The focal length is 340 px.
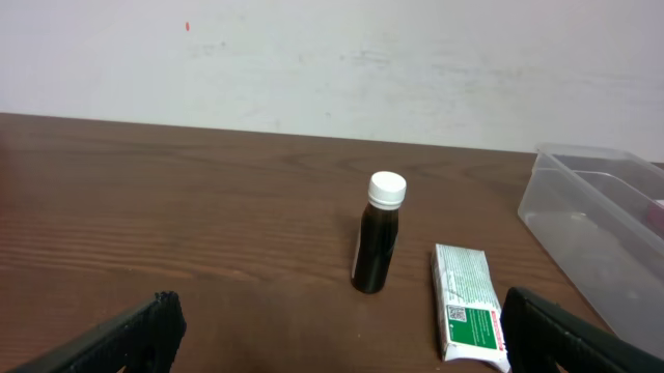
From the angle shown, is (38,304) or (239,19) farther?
(239,19)

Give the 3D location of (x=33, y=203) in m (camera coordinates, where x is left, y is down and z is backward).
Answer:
(0.346, 0.019, -0.382)

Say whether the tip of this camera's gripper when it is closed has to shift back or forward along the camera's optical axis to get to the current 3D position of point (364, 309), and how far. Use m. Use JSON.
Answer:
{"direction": "forward", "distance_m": 0.203}

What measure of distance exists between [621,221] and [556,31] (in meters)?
0.38

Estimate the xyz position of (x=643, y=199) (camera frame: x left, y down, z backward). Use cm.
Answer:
(-35.3, 1.4, -38.1)

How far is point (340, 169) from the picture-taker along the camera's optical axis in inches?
20.30

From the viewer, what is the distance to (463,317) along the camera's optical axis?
26.4cm

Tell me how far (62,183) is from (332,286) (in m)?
0.37

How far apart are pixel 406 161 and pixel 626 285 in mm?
330

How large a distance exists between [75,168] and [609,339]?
0.56m

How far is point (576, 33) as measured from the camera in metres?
0.53

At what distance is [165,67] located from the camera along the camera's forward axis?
0.55 metres

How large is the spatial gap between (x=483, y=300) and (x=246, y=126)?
472 millimetres

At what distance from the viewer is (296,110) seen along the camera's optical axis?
0.58 m

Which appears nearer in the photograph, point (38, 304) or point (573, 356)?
point (573, 356)

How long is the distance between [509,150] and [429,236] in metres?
0.35

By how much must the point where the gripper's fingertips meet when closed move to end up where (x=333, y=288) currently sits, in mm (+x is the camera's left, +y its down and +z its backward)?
(0, 61, -220)

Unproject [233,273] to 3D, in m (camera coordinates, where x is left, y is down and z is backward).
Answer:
(0.096, 0.082, -0.321)

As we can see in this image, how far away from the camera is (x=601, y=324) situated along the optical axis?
1.010 feet

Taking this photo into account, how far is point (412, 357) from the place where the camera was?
26.3cm

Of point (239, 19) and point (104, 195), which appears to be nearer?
point (104, 195)

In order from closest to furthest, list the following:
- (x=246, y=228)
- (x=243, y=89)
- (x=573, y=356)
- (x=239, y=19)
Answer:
1. (x=573, y=356)
2. (x=246, y=228)
3. (x=239, y=19)
4. (x=243, y=89)

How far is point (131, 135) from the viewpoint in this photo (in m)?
0.55

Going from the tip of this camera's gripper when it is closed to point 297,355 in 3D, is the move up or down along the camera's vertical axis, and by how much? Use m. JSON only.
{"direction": "down", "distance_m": 0.095}

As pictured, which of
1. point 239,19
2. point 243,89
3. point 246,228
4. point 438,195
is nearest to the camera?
point 246,228

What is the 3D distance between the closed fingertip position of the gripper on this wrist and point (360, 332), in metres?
0.20

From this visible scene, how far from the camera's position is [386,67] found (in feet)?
1.81
